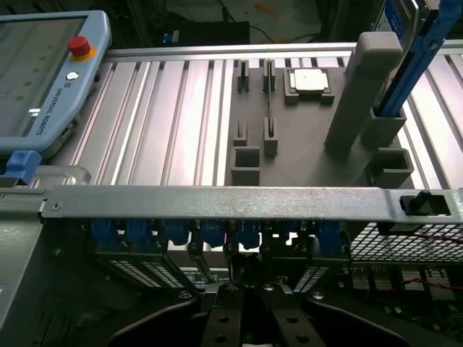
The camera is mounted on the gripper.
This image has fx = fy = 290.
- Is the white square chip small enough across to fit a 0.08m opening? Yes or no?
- yes
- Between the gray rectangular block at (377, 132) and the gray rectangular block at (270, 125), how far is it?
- 0.122m
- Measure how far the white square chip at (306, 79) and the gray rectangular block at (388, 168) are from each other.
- 0.162m
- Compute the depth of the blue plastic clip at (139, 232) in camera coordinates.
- 0.154m
